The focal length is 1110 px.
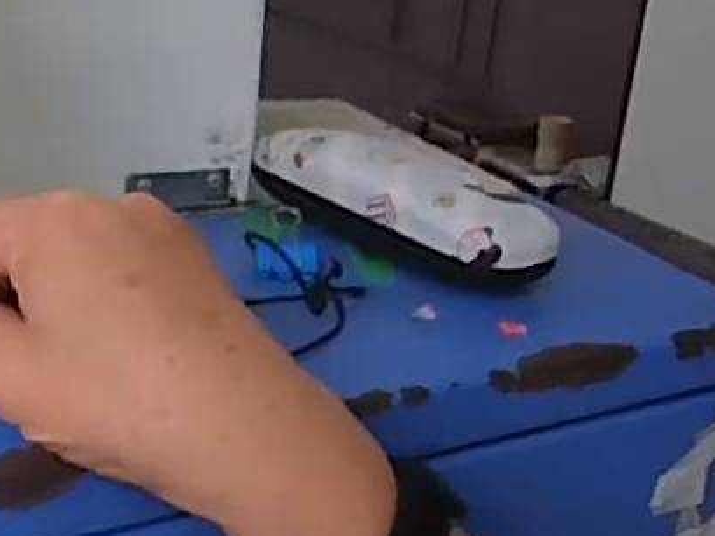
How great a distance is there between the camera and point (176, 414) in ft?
0.936

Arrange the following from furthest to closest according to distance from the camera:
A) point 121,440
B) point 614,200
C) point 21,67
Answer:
point 614,200 → point 21,67 → point 121,440

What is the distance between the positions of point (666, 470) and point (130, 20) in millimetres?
305

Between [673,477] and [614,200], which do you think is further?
[614,200]

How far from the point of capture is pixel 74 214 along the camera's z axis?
11.97 inches

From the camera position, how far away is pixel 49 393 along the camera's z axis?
293mm

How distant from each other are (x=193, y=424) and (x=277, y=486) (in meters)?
0.027

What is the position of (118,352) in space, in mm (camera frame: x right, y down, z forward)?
(-60, 21, 286)

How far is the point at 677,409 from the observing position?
0.480 metres

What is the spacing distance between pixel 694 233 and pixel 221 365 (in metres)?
2.554

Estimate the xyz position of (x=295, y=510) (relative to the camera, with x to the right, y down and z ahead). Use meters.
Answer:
(-0.016, 0.063, 0.294)

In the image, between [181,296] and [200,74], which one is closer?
[181,296]

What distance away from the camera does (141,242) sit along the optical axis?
303 millimetres

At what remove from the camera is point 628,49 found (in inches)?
111.30

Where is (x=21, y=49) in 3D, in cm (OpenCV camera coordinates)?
(-14.4, -9.4, 47.9)

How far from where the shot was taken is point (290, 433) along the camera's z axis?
0.966 feet

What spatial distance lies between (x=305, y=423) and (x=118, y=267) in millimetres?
64

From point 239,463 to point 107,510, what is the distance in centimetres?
4.7

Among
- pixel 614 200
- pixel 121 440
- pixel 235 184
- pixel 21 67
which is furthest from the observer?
pixel 614 200

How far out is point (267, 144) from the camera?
1.728 ft

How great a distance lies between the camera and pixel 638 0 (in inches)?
108.71

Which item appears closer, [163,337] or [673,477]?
[163,337]

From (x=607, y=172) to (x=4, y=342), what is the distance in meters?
2.718
